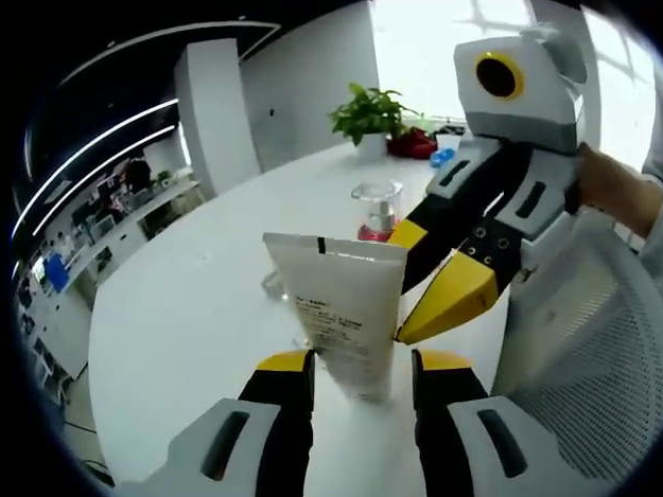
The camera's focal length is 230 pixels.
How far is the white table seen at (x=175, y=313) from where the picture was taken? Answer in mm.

340 mm

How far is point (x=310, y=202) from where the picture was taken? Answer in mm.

627 mm

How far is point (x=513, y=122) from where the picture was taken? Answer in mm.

75 mm

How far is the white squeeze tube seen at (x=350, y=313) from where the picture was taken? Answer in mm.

86 mm

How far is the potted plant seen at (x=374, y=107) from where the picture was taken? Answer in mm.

832 mm

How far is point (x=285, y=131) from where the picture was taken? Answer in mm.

2787 mm

